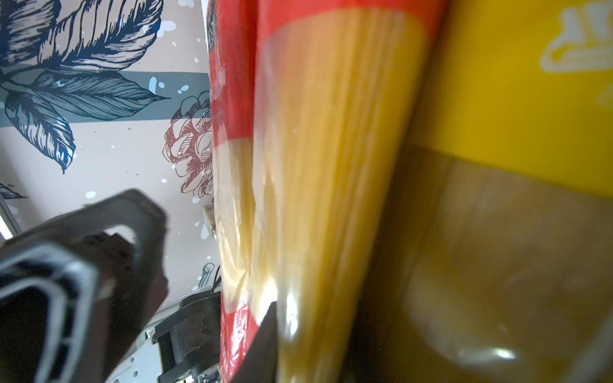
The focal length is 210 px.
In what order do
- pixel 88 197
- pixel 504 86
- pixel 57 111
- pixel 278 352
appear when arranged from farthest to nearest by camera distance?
1. pixel 88 197
2. pixel 57 111
3. pixel 278 352
4. pixel 504 86

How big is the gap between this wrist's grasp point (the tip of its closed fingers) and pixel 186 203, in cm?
54.1

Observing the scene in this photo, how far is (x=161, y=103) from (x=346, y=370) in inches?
21.15

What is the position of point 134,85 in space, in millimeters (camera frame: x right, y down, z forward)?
(-328, -184, 413)

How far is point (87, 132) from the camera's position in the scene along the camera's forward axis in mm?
400

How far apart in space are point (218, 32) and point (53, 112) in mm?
452

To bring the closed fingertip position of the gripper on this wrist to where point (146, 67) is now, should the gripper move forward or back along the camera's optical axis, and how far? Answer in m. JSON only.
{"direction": "forward", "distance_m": 0.318}

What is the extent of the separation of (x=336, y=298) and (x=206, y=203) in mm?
586

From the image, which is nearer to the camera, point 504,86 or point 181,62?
point 504,86

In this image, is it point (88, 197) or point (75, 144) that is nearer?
point (75, 144)

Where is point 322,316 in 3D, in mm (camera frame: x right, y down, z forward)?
(4, 31, 55)

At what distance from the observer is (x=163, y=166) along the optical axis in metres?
0.49

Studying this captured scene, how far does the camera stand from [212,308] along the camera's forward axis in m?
0.30

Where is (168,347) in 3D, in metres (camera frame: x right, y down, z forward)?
(-0.171, 0.186, 0.268)

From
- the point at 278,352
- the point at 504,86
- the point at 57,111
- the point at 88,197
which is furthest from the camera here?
the point at 88,197

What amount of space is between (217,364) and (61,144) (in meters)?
0.45

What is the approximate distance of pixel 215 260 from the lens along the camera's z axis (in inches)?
25.73

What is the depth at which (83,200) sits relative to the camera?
16.94 inches

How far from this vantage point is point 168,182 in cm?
50.5

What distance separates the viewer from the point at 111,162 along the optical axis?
0.43 meters

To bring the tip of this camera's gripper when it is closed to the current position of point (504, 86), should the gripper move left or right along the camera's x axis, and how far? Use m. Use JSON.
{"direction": "right", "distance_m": 0.040}

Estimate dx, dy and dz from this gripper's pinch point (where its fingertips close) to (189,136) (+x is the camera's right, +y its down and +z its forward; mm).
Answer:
(-265, -161, 400)

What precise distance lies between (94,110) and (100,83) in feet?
0.15

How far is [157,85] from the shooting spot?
1.413 feet

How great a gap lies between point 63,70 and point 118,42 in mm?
95

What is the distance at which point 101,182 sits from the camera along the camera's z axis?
437 mm

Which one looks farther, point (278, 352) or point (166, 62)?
point (166, 62)
